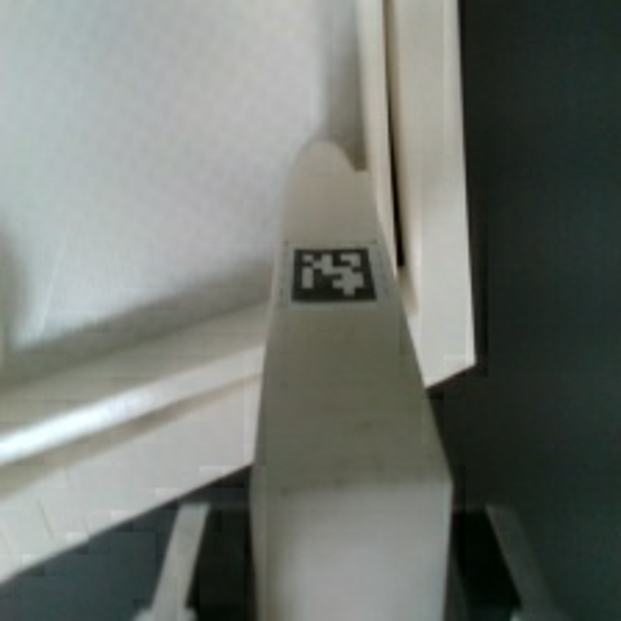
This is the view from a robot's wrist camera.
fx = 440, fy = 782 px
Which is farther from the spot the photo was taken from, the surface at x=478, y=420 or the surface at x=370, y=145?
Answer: the surface at x=478, y=420
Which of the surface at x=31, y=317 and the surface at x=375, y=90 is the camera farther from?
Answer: the surface at x=31, y=317
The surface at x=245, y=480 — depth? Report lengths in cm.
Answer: 20cm
